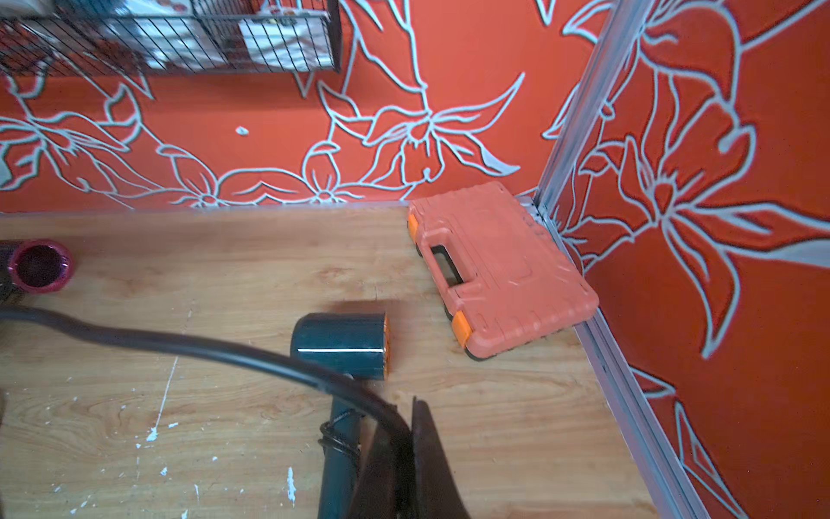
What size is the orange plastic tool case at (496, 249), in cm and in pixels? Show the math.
Physical size ≈ 26.6 cm
Edge pixels: (469, 188), (536, 338)
Size in the image = √((536 - 469)² + (338 - 188)²) = 164 px
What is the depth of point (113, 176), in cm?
54.2
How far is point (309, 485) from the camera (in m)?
0.306
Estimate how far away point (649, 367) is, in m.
0.394
